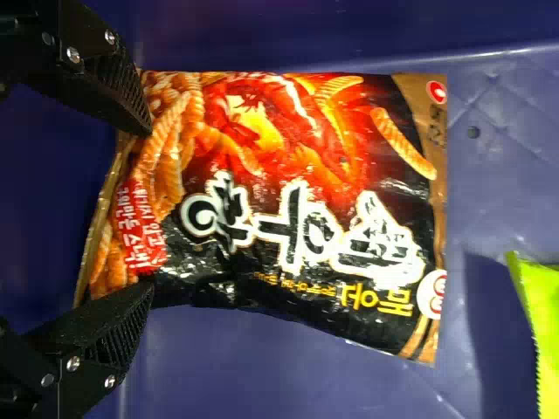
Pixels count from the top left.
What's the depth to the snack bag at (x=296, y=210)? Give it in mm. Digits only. 171
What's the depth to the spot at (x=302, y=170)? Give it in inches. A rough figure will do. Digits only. 7
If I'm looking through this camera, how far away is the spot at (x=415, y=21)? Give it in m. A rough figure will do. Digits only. 0.20
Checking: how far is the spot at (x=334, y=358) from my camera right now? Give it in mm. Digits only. 212
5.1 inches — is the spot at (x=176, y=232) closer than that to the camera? Nope
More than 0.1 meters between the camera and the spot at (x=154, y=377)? Yep
